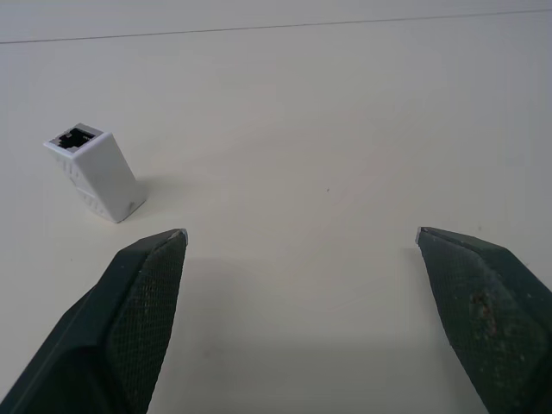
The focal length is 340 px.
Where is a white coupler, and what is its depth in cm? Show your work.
Position in the image: (96, 171)
Opposite edges: (69, 128), (130, 214)
Apparent span = √((130 - 69)² + (214 - 128)²) = 105 px
True span ≈ 3.9 cm
Distance = focal length · true span / apparent span = 340 · 3.9 / 105 = 12.6 cm
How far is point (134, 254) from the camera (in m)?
0.073
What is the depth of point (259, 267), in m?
0.117
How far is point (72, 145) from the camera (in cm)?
12.4
